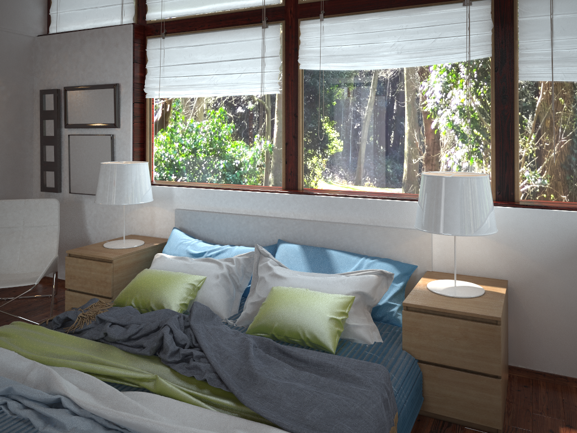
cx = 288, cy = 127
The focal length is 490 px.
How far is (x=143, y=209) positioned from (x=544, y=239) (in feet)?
9.15

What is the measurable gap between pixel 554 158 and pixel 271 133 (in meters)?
1.78

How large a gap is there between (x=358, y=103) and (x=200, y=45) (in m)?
1.34

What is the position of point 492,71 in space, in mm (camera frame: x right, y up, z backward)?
(1179, 320, -2845)

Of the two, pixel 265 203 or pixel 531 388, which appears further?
pixel 265 203

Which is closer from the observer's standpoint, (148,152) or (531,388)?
(531,388)

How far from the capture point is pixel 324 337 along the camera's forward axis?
2.24m

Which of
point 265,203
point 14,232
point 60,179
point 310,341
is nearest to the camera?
point 310,341

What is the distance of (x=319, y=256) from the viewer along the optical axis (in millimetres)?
2963

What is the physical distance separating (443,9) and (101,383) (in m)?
2.59

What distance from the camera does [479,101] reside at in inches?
114

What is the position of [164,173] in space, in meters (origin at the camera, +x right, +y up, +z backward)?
(-1.00, -0.37, -3.95)

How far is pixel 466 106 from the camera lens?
2833mm

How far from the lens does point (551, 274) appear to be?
2.59m

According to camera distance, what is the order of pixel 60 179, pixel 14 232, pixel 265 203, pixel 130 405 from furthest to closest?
pixel 60 179 > pixel 14 232 > pixel 265 203 > pixel 130 405

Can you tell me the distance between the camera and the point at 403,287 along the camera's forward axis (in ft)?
9.00

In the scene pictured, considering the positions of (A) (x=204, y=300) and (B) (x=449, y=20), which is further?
(B) (x=449, y=20)

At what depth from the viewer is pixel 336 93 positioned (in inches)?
130

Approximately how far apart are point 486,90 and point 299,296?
1588 mm

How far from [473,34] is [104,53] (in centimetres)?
286

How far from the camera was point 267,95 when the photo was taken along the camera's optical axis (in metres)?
3.53

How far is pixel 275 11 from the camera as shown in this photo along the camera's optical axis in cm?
351

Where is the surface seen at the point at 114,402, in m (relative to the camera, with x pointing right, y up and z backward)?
(-0.62, -0.99, -1.76)
